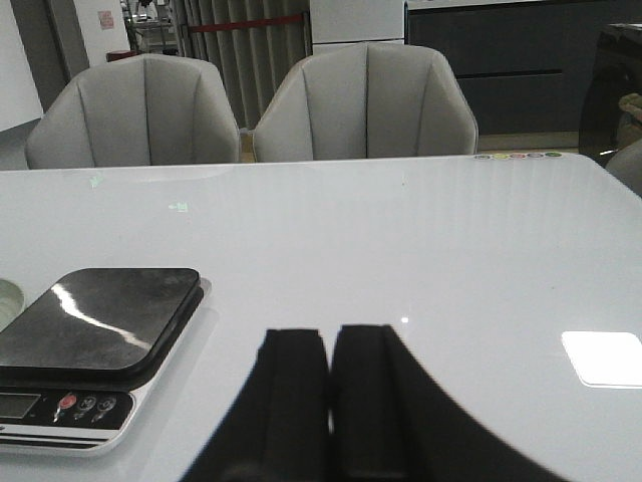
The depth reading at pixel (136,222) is 691mm.
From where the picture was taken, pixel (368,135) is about 1163mm away.
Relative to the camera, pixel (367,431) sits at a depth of 86mm.
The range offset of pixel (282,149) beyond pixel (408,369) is 1017mm.
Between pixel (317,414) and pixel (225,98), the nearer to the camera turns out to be pixel (317,414).
